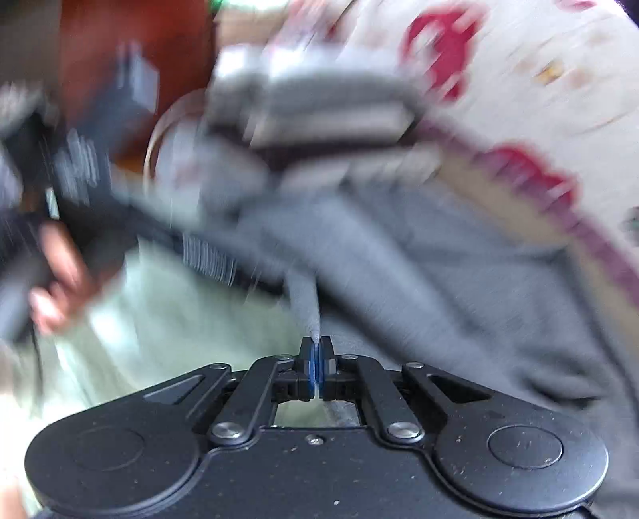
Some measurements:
Input: Tell me the distance from the viewpoint to the point at (198, 45).
A. 129.5 centimeters
B. 48.8 centimeters
C. 79.5 centimeters
D. 29.9 centimeters
Output: B
Input: Depth estimate for the point at (546, 115), please.
A. 34.1 centimeters
B. 142.3 centimeters
C. 69.7 centimeters
D. 16.7 centimeters
Output: A
Input: how far is the point at (546, 115) from the point at (156, 397) in real life
A. 114.3 centimeters
B. 61.0 centimeters
Output: B
Input: how far away is the point at (526, 120) from the camera in this shot
A. 168.1 centimeters
B. 79.9 centimeters
C. 353.6 centimeters
D. 38.0 centimeters
Output: D
Input: Which is closer to the camera if you compare the point at (431, 60) and the point at (156, 397)?
A. the point at (156, 397)
B. the point at (431, 60)
Output: A
